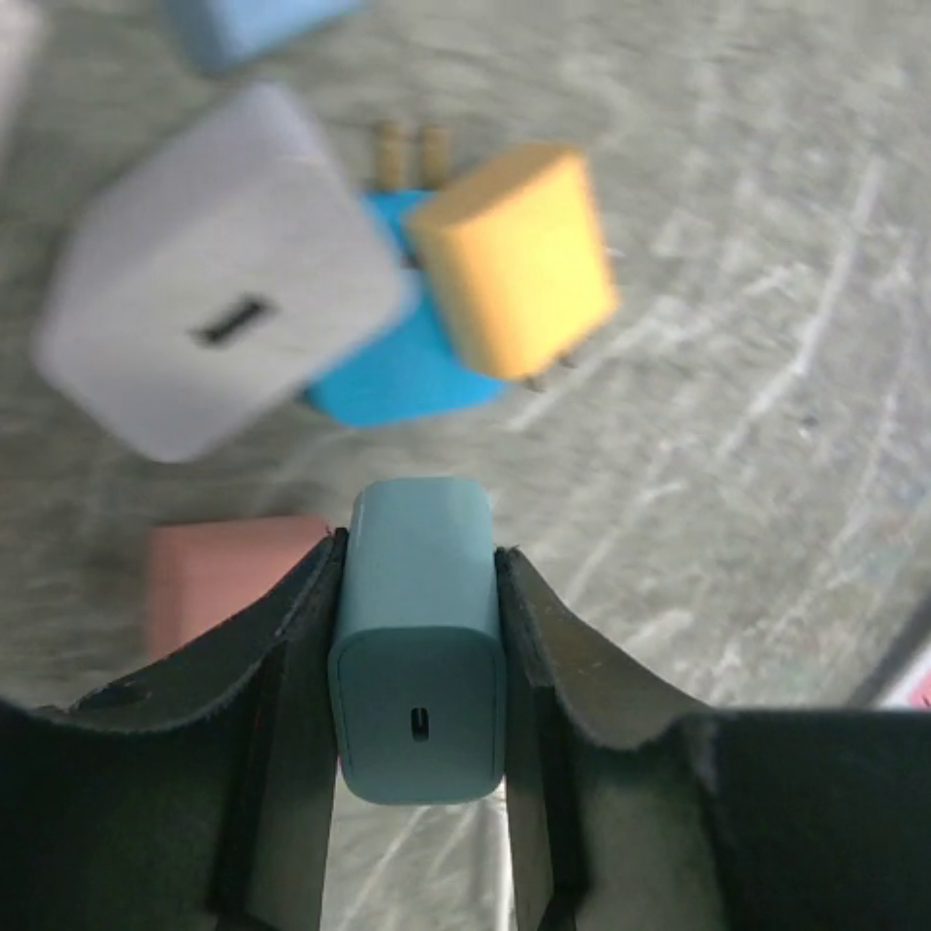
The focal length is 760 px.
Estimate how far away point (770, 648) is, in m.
0.431
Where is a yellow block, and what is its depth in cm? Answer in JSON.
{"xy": [511, 237], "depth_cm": 16.9}
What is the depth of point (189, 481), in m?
0.188
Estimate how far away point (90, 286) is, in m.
0.112
